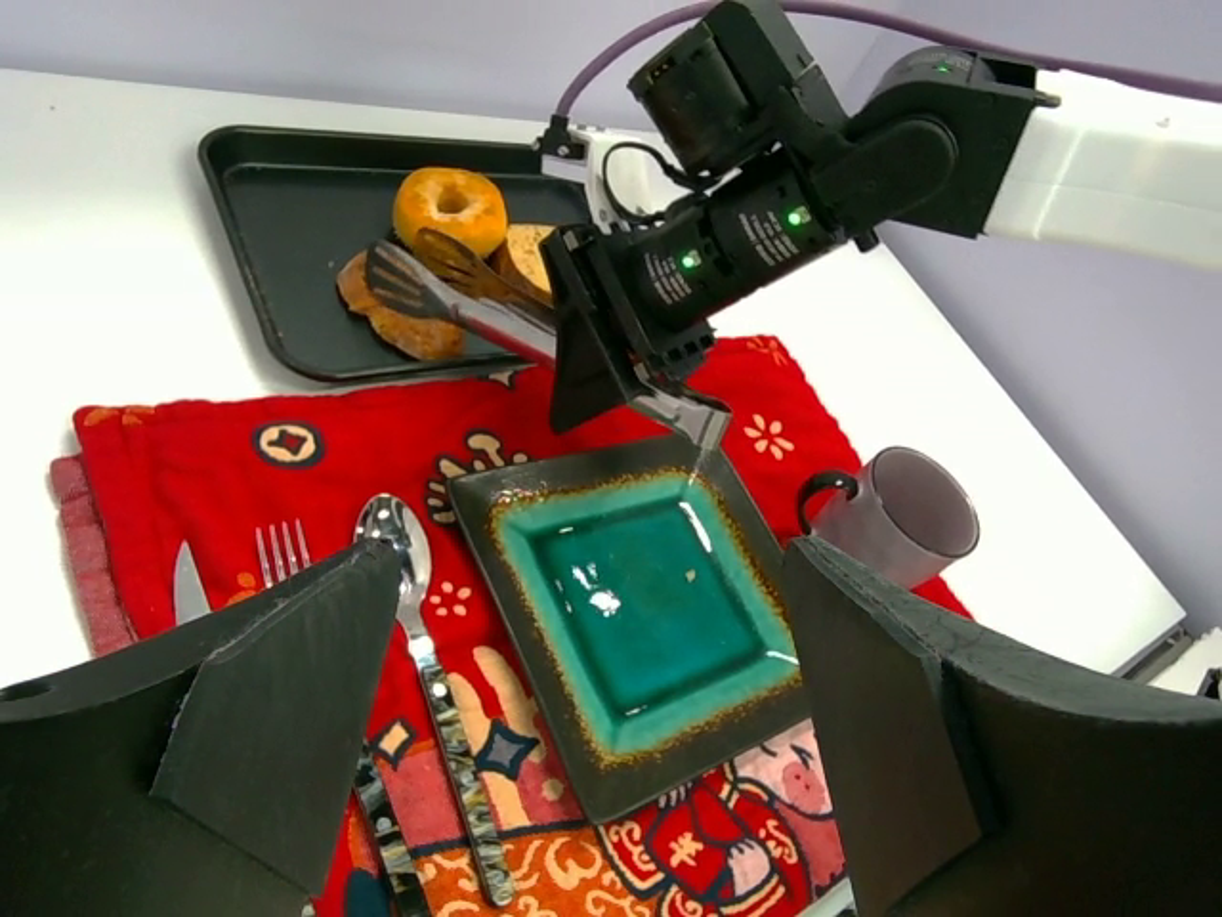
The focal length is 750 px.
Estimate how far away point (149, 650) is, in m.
0.088
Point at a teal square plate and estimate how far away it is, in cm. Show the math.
Position in the image: (631, 564)
Edges: (584, 454), (717, 763)
Size in the image = sqrt((717 - 584)^2 + (763 - 454)^2) = 336 px
Physical size ≈ 20.2 cm
Distance from the camera = focal length * physical size / size in the image = 750 * 20.2 / 336 = 45.1 cm
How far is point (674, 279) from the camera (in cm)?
38.5
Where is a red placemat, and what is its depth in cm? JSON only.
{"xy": [739, 841], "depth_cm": 39.9}
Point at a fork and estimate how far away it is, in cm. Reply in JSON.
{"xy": [281, 549], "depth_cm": 38.2}
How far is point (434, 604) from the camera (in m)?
0.407
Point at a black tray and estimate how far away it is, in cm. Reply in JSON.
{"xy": [302, 199], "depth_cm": 55.5}
